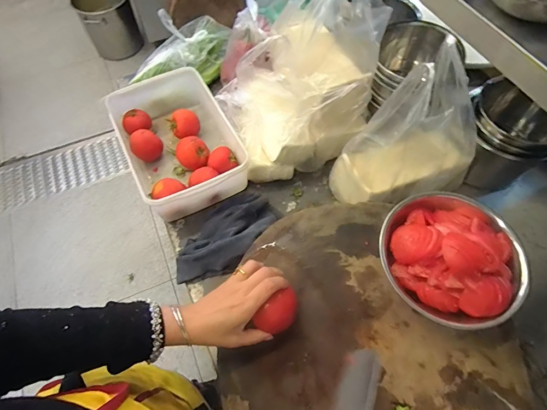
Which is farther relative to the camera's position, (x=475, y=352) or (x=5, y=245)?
(x=5, y=245)

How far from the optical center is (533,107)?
24.33 inches

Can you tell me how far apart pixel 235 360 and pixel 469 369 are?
30.4 cm

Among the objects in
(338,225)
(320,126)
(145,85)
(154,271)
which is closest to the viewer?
(338,225)

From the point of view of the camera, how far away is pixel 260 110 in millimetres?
647

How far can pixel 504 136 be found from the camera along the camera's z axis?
617mm

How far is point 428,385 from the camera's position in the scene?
451mm

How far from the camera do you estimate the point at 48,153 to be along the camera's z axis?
168.3 centimetres

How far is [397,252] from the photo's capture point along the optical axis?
0.485 metres

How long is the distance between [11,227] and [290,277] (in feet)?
5.044

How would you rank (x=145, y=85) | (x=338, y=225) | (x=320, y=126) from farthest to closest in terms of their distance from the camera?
(x=145, y=85) → (x=320, y=126) → (x=338, y=225)

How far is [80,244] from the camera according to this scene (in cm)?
144.4

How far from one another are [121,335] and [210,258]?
22.0 cm

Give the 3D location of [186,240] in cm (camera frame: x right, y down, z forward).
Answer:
(-15.9, 6.4, 63.1)

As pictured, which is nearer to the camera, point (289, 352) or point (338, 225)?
point (289, 352)

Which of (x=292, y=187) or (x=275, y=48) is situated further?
(x=292, y=187)

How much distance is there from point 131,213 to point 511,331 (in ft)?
4.556

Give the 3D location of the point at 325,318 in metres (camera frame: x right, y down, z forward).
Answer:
(0.071, 0.157, 0.486)

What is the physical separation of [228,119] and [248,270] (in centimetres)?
33.9

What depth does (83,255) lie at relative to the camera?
55.98 inches

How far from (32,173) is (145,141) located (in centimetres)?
137.5

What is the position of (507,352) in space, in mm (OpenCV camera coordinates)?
(306, 194, 466)

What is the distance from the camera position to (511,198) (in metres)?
0.667
